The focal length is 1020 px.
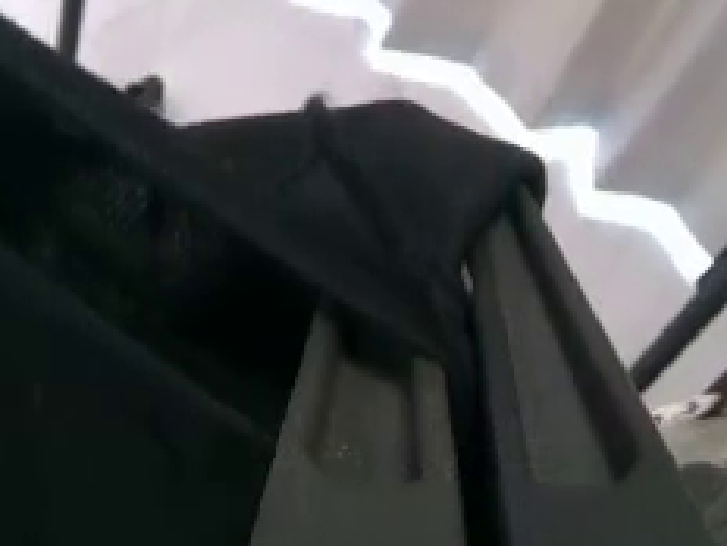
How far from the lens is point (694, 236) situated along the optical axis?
1.483 metres

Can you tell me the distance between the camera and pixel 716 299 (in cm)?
85.9

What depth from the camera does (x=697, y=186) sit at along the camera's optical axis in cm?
142.2

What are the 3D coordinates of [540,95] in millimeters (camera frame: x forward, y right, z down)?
(1473, 260, -261)

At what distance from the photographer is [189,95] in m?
1.441

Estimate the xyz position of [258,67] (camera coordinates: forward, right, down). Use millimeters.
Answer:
(1509, -157, -311)

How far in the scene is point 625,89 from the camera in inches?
55.59

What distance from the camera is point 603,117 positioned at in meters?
1.458

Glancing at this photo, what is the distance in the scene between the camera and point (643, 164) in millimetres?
1439

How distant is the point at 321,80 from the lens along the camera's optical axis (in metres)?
1.528

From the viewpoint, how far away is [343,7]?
158.2 centimetres

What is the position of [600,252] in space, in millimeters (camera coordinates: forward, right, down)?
(1502, 350, -32)
